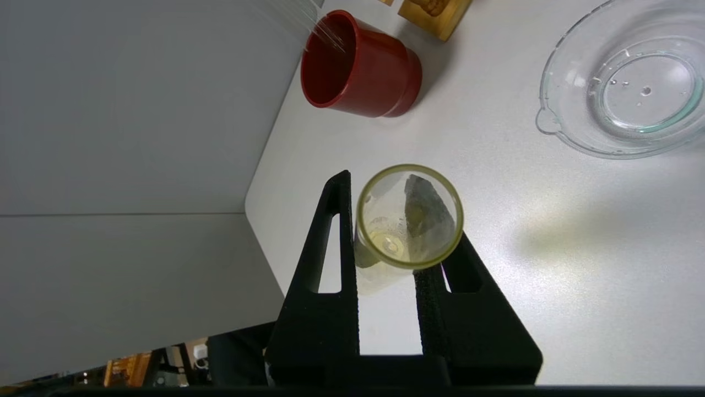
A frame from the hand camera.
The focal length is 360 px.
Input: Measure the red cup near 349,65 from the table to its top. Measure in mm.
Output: 90
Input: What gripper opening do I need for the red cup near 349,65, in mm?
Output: 75
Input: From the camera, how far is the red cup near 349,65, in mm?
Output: 358
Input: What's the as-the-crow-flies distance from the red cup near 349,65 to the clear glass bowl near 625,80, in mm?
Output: 229
